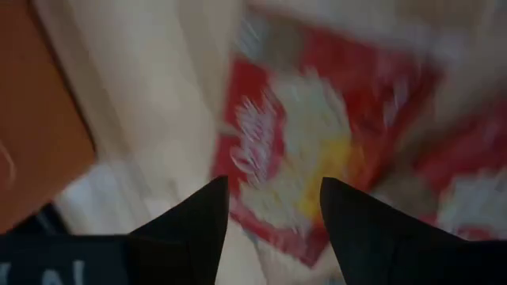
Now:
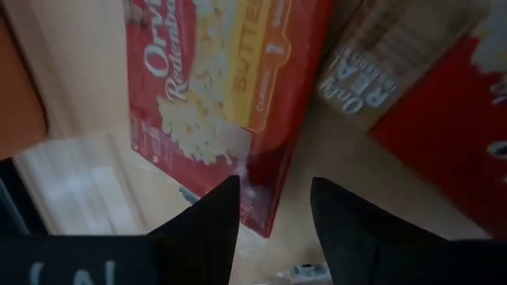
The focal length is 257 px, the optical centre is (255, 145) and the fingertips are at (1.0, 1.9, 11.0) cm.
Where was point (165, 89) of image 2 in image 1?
[248, 179]
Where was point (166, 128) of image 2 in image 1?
[245, 202]
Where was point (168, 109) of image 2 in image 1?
[249, 192]
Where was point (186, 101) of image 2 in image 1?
[265, 192]
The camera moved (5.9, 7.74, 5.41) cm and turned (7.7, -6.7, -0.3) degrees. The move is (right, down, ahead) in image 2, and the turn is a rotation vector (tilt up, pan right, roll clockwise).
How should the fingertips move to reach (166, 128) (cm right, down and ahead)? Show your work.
In image 1: (245, 202)
Lens distortion: small
Without the rotation = (245, 202) rotated by (-7.7, 6.7, 0.3) degrees = (275, 240)
Disparity in y = 240 - 128 = 112 px
Pixels from centre = 240 - 145 = 95 px
Depth = (focal length * move down - pixels from centre * move ahead) / disparity = (257 * 7.74 - 95 * 5.41) / 112 = (1989.18 - 513.95) / 112 = 1475.23 / 112 = 13.2 cm
Right of the camera = (x - centre x) * depth / focal length = (166 - 255) * 13.2 / 257 = -4.6 cm
Down from the camera = (y - centre y) * depth / focal length = (128 - 145) * 13.2 / 257 = -0.9 cm
Offset = (right, down, depth) - fingertips = (-4.6, -0.9, 13.2) - (1.0, 1.9, 11.0) = (-5.6, -2.8, 2.2) cm
Would the fingertips close on that exact spot? no
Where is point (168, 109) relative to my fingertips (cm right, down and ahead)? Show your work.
In image 1: (249, 192)
Lens distortion: small
Without the rotation = (249, 192) rotated by (-7.7, 6.7, 0.3) degrees = (279, 229)
Disparity in y = 229 - 109 = 120 px
Pixels from centre = 229 - 145 = 84 px
Depth = (focal length * move down - pixels from centre * move ahead) / disparity = (257 * 7.74 - 84 * 5.41) / 120 = (1989.18 - 454.44) / 120 = 1534.74 / 120 = 12.8 cm
Right of the camera = (x - centre x) * depth / focal length = (168 - 255) * 12.8 / 257 = -4.3 cm
Down from the camera = (y - centre y) * depth / focal length = (109 - 145) * 12.8 / 257 = -1.8 cm
Offset = (right, down, depth) - fingertips = (-4.3, -1.8, 12.8) - (1.0, 1.9, 11.0) = (-5.3, -3.7, 1.8) cm
Would the fingertips close on that exact spot? no
